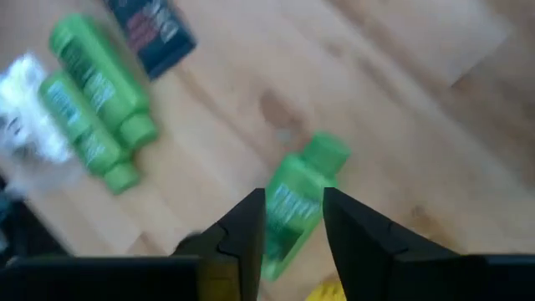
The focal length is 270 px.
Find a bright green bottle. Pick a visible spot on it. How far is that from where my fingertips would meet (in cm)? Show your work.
Where the fingertips would meet: at (299, 197), depth ≈ 10.9 cm
Bright green bottle: at (94, 65), depth ≈ 18.0 cm
Forward = object depth − fingertip depth = 18.0 − 10.9 = 7.1 cm
Right of the fingertips ≈ -13.1 cm
Down from the fingertips ≈ -7.6 cm
Total distance = √(forward² + right² + down²) = √(7.1² + (-13.1)² + (-7.6)²) = 16.7 cm
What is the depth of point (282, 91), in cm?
16.6
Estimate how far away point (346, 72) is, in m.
0.152
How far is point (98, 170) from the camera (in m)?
0.199
